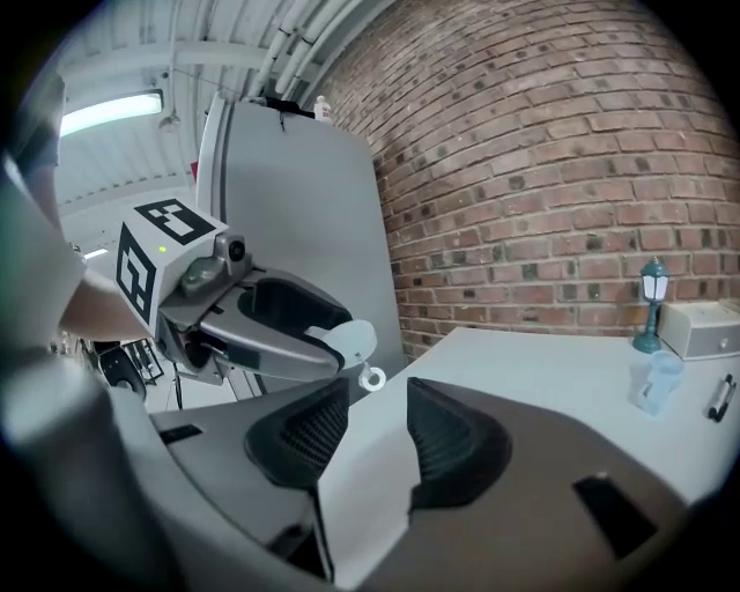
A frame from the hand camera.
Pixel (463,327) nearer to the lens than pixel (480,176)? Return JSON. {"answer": false}
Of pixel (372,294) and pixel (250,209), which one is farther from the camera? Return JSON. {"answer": "pixel (372,294)"}
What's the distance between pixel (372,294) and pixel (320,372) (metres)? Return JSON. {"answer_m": 0.459}
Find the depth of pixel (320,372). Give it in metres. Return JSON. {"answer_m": 0.105}
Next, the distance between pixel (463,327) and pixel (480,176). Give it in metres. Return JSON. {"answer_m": 0.463}
